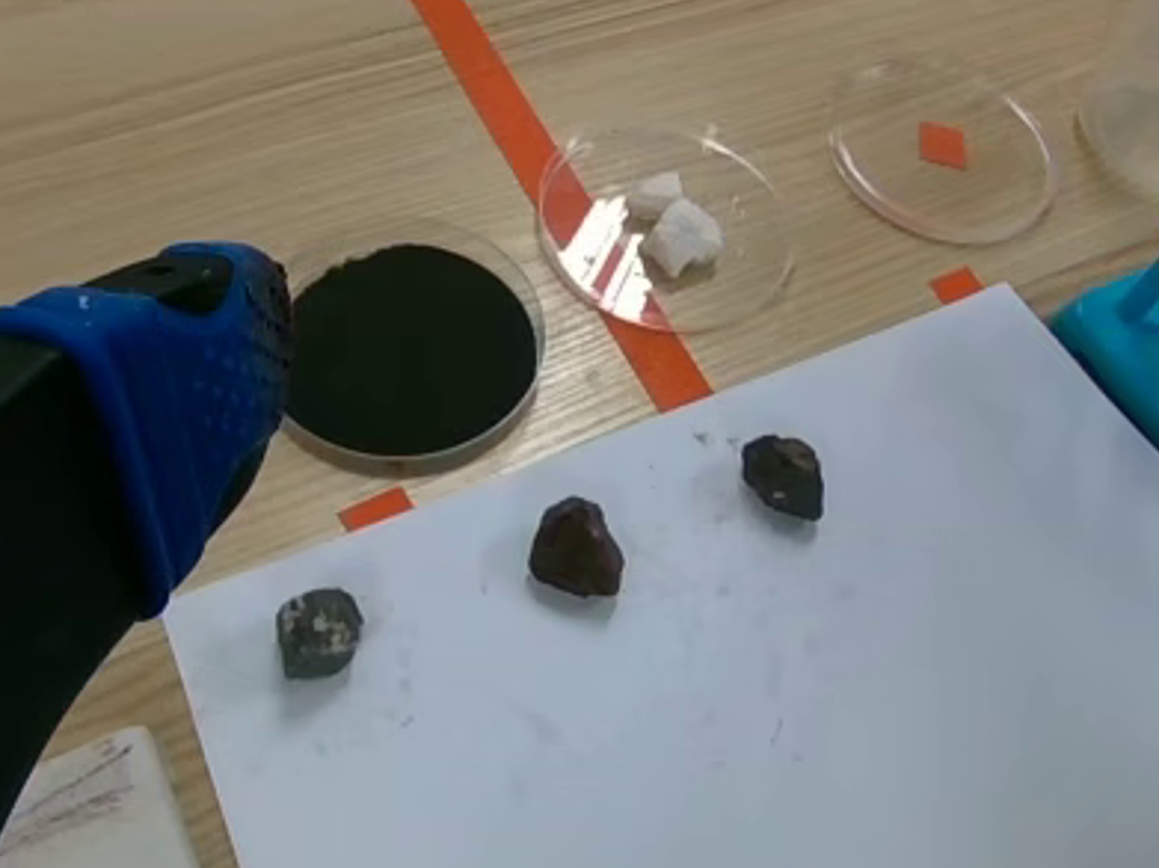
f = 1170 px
Suppose another picture is butted against this photo's right edge. Is the dark rock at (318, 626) nearer that shared border than the opposite edge?
No

Turn this picture through a full turn: is the white paper at (997, 733) then on the left or right of it?
Right

